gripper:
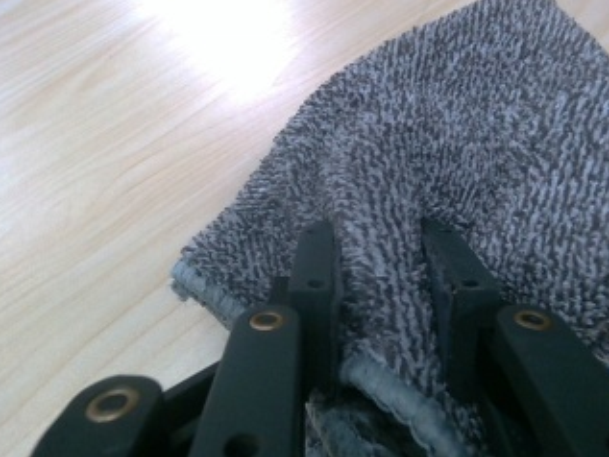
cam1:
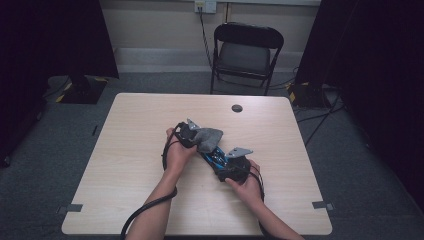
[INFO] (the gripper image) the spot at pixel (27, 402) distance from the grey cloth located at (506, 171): 16.3cm
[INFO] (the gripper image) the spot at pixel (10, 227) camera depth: 17.9cm
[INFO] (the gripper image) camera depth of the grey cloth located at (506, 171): 8.9cm
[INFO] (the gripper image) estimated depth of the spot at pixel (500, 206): 8.7cm
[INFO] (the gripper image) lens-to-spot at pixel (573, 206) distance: 8.1cm
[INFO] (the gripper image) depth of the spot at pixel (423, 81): 10.4cm
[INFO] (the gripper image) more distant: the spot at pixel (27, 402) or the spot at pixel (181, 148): the spot at pixel (181, 148)
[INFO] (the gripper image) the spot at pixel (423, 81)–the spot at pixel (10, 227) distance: 17.2cm
